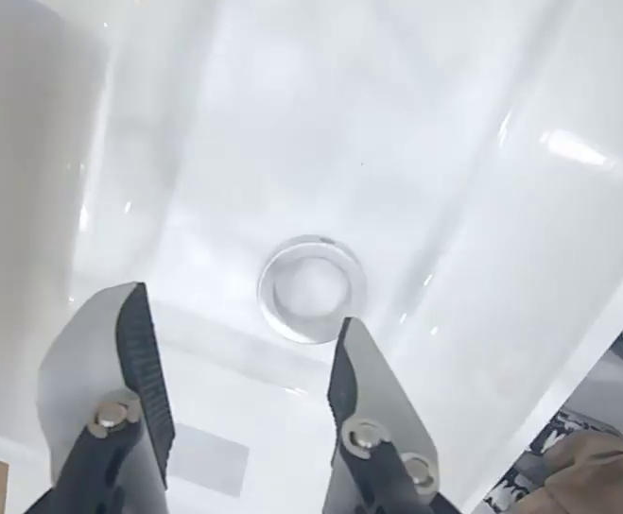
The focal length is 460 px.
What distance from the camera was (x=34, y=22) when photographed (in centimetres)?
14.6

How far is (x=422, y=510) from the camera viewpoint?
0.075m

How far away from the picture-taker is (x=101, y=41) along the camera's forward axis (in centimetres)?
19.0

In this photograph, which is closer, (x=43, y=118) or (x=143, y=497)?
(x=143, y=497)

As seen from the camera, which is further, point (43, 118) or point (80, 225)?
point (80, 225)

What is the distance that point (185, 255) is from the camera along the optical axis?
0.733 feet

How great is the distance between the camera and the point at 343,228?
0.222 meters

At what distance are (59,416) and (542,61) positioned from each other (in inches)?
8.48

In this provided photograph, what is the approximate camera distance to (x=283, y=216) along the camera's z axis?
22.0 cm

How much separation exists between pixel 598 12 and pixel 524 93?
0.037 meters

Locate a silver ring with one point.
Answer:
(311, 289)

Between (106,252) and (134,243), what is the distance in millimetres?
16

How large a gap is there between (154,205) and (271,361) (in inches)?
3.98

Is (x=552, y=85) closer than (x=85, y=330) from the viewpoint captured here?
No

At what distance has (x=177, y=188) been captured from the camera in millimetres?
214

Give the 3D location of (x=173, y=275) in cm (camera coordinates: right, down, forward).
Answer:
(-7.0, 0.8, 22.6)

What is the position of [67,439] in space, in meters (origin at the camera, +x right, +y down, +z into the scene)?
(-0.051, 0.038, 0.083)

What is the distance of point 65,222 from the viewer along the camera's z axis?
205 mm
